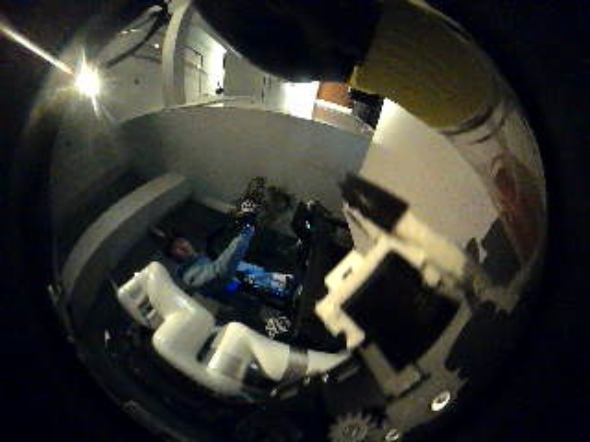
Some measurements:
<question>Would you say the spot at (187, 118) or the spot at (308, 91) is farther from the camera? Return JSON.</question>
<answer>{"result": "spot at (308, 91)"}</answer>
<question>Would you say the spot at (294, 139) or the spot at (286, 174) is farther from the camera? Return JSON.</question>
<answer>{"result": "spot at (286, 174)"}</answer>
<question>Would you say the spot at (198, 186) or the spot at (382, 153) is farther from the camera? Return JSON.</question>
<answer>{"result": "spot at (198, 186)"}</answer>
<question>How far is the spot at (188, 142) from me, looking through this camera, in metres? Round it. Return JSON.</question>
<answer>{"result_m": 1.8}</answer>
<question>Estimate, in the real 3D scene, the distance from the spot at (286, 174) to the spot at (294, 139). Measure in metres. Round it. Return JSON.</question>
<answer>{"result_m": 0.5}</answer>
